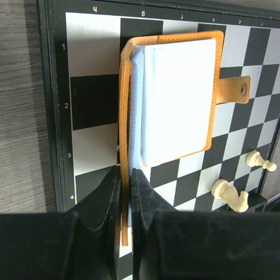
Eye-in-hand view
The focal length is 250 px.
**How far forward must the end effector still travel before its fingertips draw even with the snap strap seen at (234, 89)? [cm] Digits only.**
8.3

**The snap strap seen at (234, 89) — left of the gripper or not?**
no

